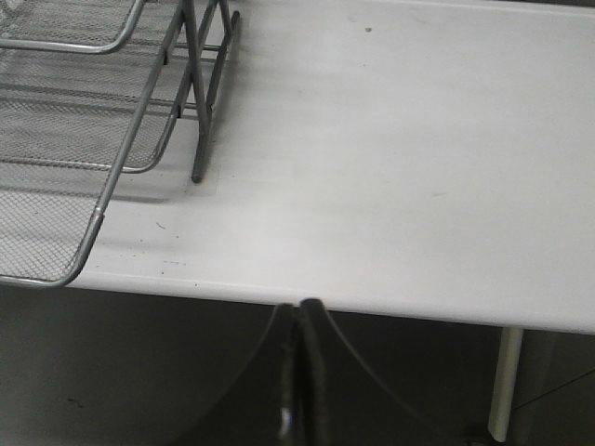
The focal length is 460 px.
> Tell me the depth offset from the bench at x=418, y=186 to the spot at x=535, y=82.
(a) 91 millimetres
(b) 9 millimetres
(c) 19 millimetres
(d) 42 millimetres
(a)
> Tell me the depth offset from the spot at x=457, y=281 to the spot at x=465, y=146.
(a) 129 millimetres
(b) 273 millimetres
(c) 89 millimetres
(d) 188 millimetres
(c)
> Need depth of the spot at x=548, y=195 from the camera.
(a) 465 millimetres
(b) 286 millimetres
(a)
